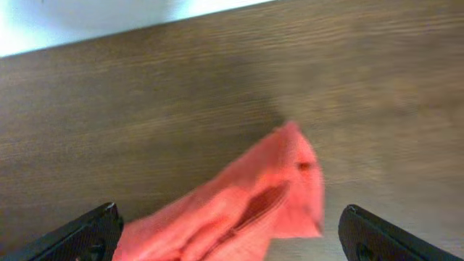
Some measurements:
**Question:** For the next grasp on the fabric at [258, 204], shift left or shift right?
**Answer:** Right

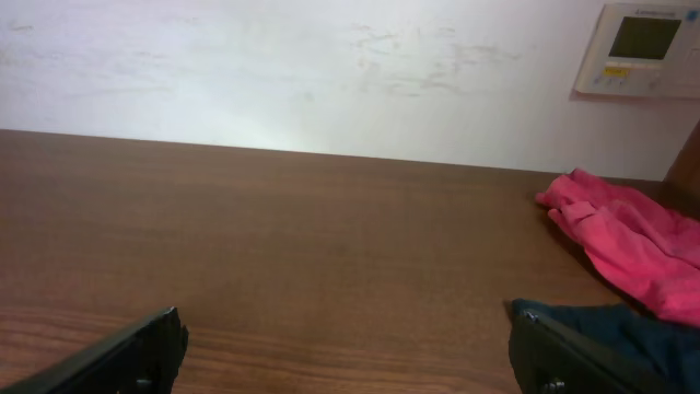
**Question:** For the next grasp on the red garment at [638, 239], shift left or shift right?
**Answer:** Right

